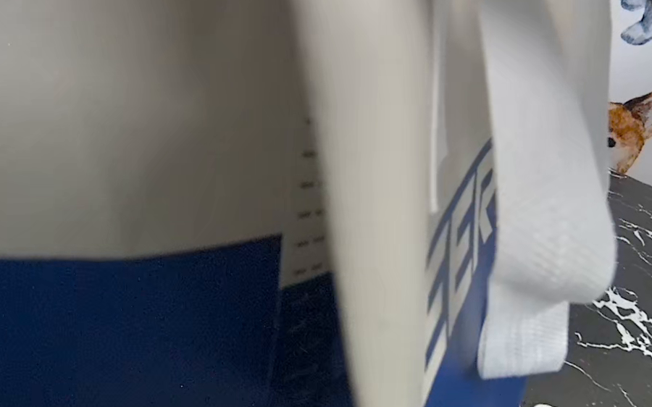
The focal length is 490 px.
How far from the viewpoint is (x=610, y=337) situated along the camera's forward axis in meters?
0.334

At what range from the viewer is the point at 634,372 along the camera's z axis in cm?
31.1

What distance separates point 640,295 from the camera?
37.6 centimetres

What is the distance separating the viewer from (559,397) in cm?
28.6

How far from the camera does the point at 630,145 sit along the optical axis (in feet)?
1.865
